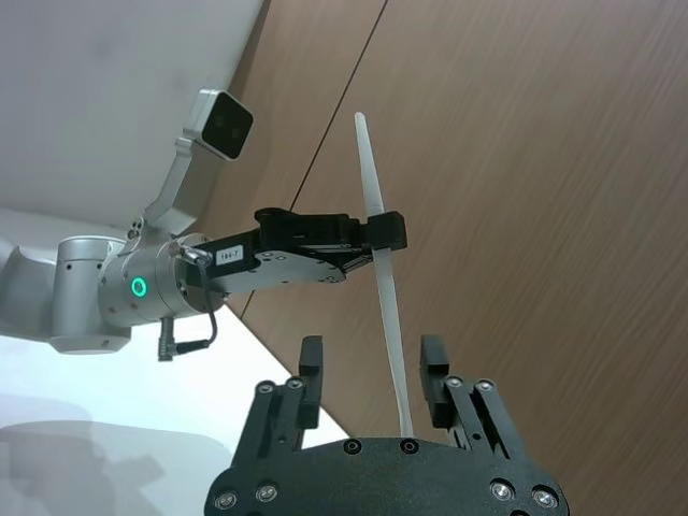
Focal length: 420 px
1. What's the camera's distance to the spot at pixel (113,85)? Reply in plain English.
Looks like 32.4 in.
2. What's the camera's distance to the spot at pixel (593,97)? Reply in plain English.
Looks like 18.5 in.
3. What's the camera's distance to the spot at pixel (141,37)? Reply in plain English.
Looks like 32.0 in.
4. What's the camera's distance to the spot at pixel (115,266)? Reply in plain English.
Looks like 11.8 in.
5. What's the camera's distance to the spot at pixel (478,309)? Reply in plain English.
Looks like 20.4 in.
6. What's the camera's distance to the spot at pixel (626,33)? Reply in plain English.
Looks like 18.1 in.
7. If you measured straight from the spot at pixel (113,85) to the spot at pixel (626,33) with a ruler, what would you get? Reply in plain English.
About 33.5 in.
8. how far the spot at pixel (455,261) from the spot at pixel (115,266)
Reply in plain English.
Straight line: 15.5 in.
